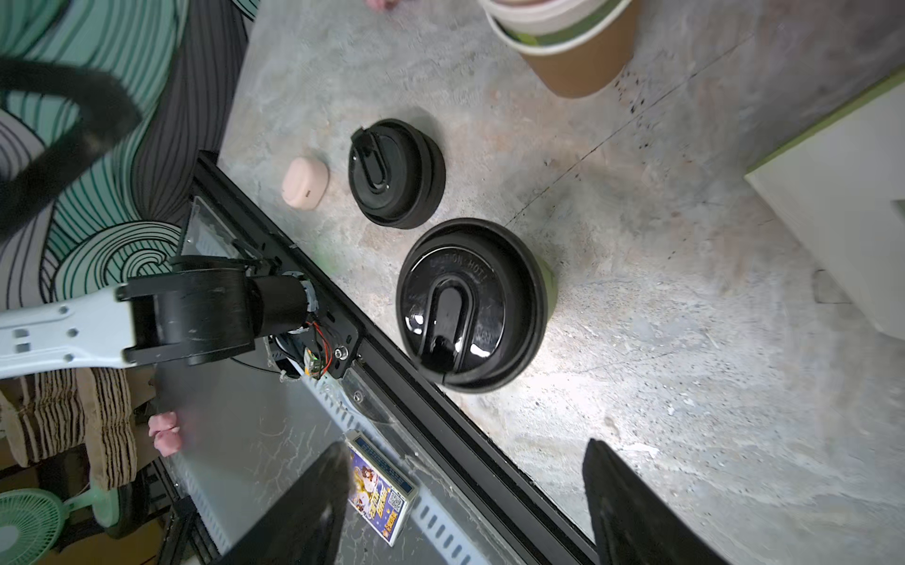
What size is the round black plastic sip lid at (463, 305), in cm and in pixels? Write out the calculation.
Physical size ~ 7.9 cm
Edge pixels: (397, 305), (547, 305)
Size in the image = 547 - 397 = 150 px
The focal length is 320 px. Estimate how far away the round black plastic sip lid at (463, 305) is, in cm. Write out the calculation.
Distance = focal length * physical size / size in the image = 320 * 7.9 / 150 = 16.9 cm
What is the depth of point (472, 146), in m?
0.284
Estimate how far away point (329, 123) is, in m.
0.364
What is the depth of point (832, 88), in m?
0.181
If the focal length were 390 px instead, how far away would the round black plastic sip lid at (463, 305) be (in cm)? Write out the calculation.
Distance = focal length * physical size / size in the image = 390 * 7.9 / 150 = 20.5 cm
